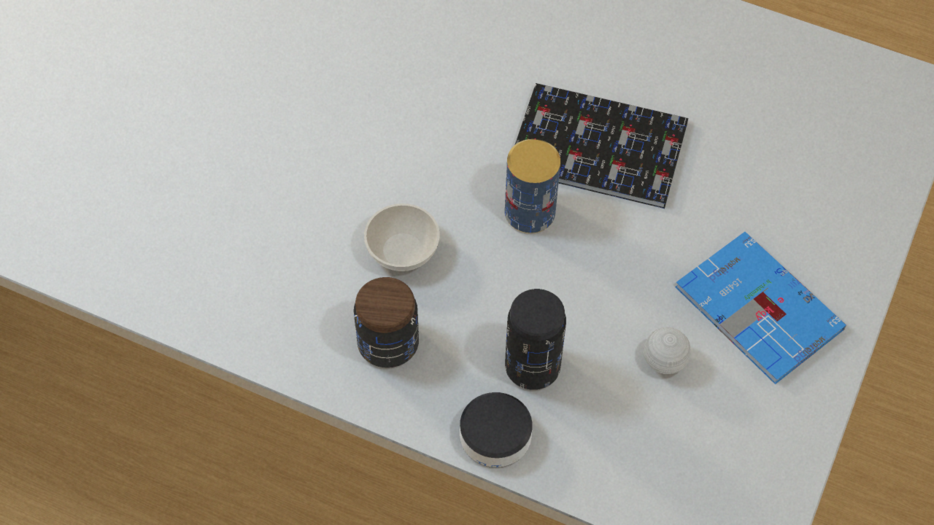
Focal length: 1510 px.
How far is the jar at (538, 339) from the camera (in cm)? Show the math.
True size ≈ 6.5 cm
Endpoints: (507, 337), (563, 341)
Size in pixels = sqrt((563 - 507)^2 + (341 - 337)^2) = 56 px
Depth = focal length * true size / size in pixels = 1510 * 6.5 / 56 = 175.3 cm
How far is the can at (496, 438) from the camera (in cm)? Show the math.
True size ≈ 8.9 cm
Endpoints: (496, 392), (496, 467)
Size in pixels = 467 - 392 = 75 px
Depth = focal length * true size / size in pixels = 1510 * 8.9 / 75 = 179.2 cm
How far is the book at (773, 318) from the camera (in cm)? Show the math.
True size ≈ 17.9 cm
Endpoints: (710, 256), (811, 355)
Size in pixels = sqrt((811 - 710)^2 + (355 - 256)^2) = 141 px
Depth = focal length * true size / size in pixels = 1510 * 17.9 / 141 = 191.7 cm
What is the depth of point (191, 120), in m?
2.04
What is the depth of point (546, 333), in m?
1.72
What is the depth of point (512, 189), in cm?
188.2
